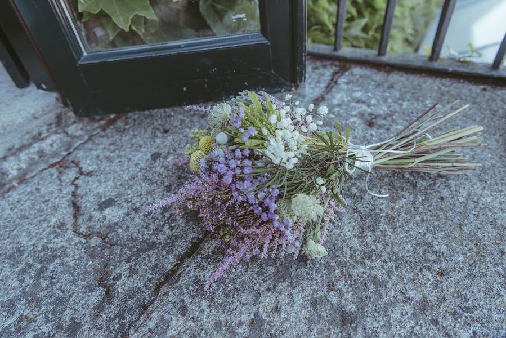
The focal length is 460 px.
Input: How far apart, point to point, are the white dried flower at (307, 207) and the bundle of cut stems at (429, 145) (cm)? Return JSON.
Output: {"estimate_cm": 25.1}
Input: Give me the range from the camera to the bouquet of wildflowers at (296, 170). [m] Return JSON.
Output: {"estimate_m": 0.536}
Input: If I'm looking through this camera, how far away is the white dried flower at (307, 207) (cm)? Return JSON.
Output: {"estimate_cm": 50.0}
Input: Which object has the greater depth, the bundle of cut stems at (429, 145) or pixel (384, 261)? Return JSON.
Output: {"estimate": "bundle of cut stems at (429, 145)"}
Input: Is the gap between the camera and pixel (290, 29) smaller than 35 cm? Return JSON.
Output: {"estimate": false}
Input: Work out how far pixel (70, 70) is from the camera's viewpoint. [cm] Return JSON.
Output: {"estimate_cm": 74.4}
